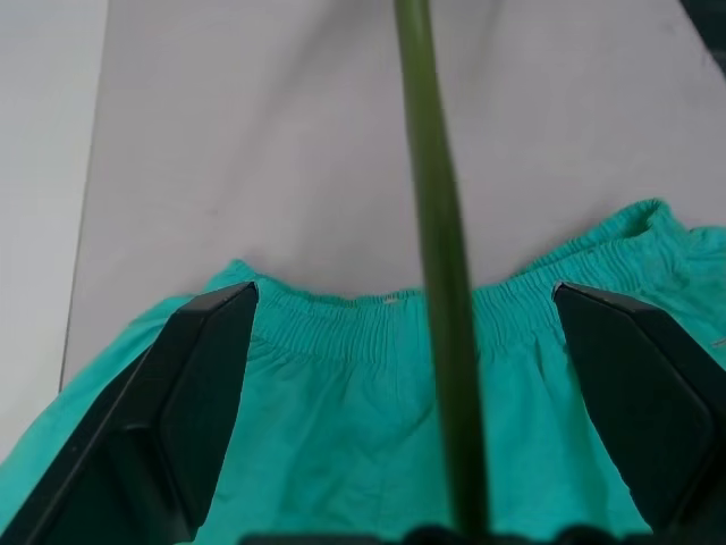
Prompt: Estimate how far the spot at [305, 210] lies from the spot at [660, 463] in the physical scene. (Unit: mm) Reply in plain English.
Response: Taking depth into account, the spot at [660, 463] and the spot at [305, 210] are 193 mm apart.

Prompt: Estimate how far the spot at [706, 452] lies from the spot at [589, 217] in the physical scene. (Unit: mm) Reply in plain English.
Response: Taking depth into account, the spot at [589, 217] and the spot at [706, 452] are 183 mm apart.

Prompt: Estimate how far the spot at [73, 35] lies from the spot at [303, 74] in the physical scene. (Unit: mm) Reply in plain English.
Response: Taking depth into account, the spot at [303, 74] and the spot at [73, 35] are 168 mm apart.

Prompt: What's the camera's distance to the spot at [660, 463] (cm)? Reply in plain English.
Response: From the lens, the spot at [660, 463] is about 6.9 cm away.

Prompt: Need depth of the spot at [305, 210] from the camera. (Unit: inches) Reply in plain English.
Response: In camera coordinates, the spot at [305, 210] has a depth of 9.2 in.

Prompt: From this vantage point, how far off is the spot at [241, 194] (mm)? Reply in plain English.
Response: In this image, the depth of the spot at [241, 194] is roughly 242 mm.

